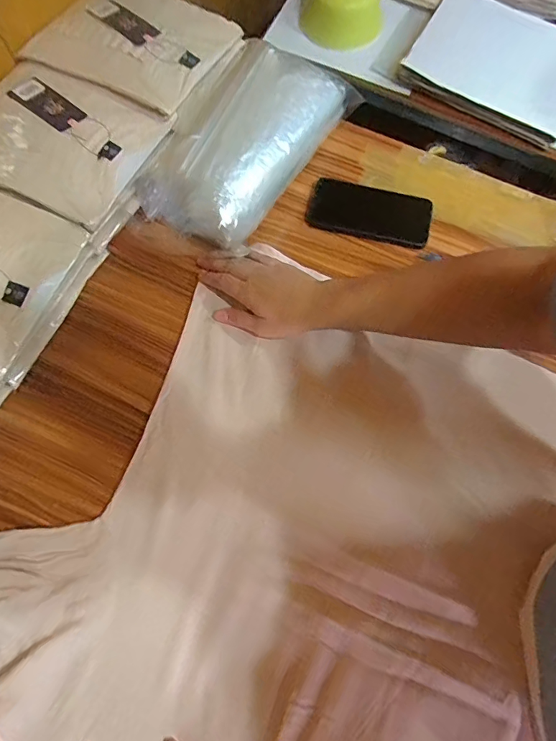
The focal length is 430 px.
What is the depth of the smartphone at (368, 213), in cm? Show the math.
Edge pixels: (308, 201), (430, 226)
True size across the line of sight ≈ 17.3 cm
Size in the image = sqrt((430 - 308)^2 + (226 - 201)^2) = 125 px
Distance from the camera = focal length * true size / size in the image = 430 * 17.3 / 125 = 59.5 cm
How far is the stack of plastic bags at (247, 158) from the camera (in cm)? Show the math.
Edge pixels: (309, 61), (172, 230)
True size across the line of sight ≈ 29.3 cm
Size in the image = sqrt((309 - 172)^2 + (230 - 61)^2) = 218 px
Distance from the camera = focal length * true size / size in the image = 430 * 29.3 / 218 = 57.8 cm
